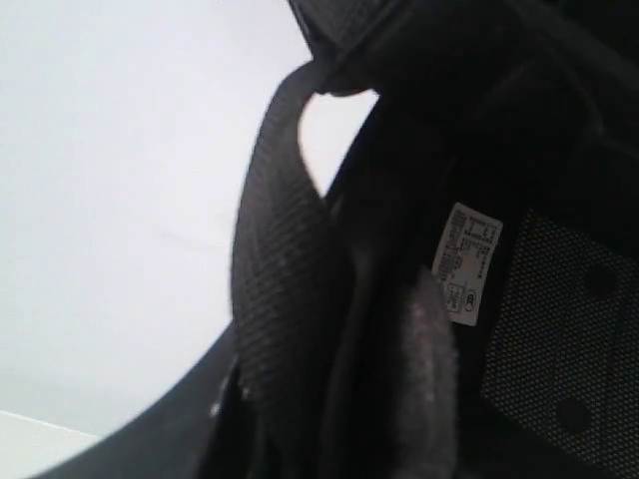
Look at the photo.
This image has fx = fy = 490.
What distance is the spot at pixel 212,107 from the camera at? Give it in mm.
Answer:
The depth of the spot at pixel 212,107 is 548 mm.
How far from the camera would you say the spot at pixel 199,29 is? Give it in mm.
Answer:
The distance between the camera and the spot at pixel 199,29 comes out to 490 mm.
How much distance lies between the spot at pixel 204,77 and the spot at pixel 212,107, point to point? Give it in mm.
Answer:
A straight line from the spot at pixel 204,77 to the spot at pixel 212,107 would be 35 mm long.
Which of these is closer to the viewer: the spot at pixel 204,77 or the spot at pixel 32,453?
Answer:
Looking at the spot at pixel 204,77 and the spot at pixel 32,453, what sits nearer the lens is the spot at pixel 204,77.
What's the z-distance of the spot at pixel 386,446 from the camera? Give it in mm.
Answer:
The spot at pixel 386,446 has a depth from the camera of 66 mm.
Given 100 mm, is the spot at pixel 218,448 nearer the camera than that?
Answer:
Yes
